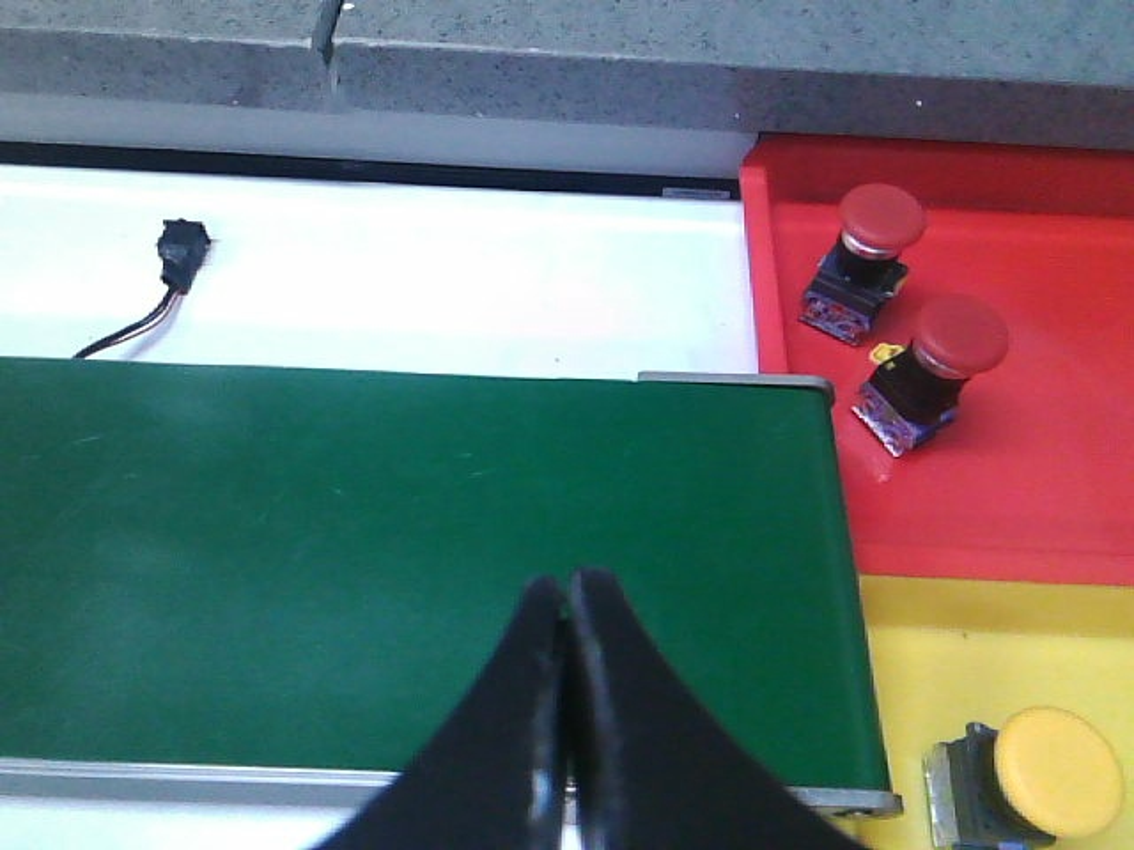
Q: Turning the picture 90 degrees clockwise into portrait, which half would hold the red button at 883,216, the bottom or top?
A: bottom
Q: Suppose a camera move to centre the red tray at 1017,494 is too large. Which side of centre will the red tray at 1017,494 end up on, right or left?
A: left
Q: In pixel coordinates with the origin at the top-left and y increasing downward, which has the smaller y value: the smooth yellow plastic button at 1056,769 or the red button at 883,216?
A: the red button
